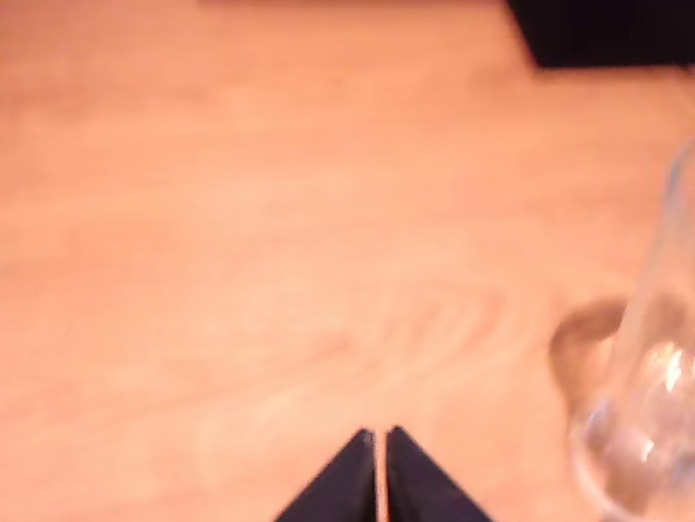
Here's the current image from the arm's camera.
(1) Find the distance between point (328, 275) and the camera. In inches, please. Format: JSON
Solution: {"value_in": 12.0}
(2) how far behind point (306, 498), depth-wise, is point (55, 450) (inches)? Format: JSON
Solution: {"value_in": 5.6}
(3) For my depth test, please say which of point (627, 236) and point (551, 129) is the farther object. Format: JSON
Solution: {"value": "point (551, 129)"}
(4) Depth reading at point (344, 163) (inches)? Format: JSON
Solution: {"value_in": 13.9}
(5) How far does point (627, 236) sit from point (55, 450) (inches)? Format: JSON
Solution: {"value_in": 9.3}
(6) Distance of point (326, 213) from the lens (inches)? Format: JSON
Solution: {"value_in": 13.0}
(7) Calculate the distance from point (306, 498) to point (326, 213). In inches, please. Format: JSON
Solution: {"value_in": 9.1}
